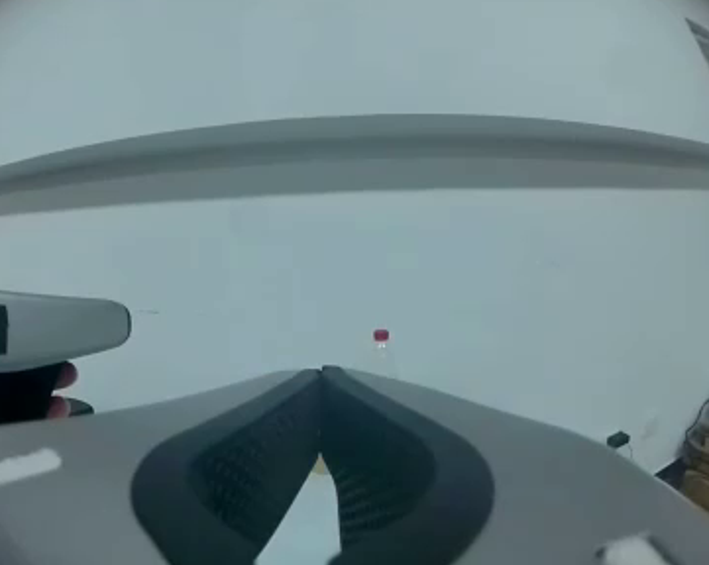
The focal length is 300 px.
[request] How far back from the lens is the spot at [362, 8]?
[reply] 0.661 metres.
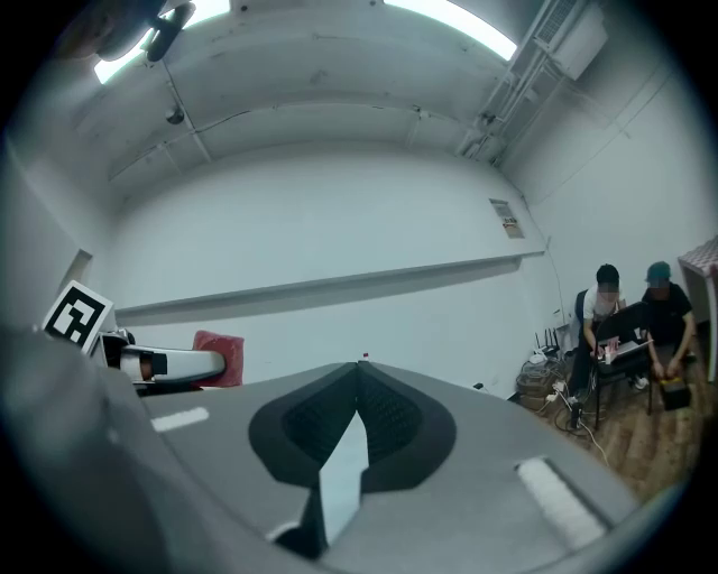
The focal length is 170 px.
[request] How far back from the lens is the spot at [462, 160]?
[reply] 1.847 metres.
